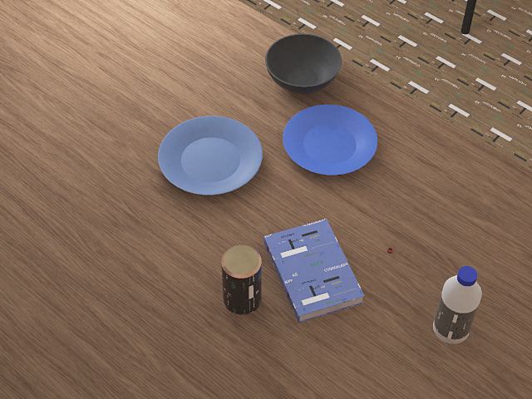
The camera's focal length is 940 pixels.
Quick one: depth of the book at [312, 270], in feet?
5.4 ft
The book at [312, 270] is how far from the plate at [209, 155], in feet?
1.1 ft
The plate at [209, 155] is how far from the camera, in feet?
6.0 ft
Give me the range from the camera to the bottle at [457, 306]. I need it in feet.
4.9 ft
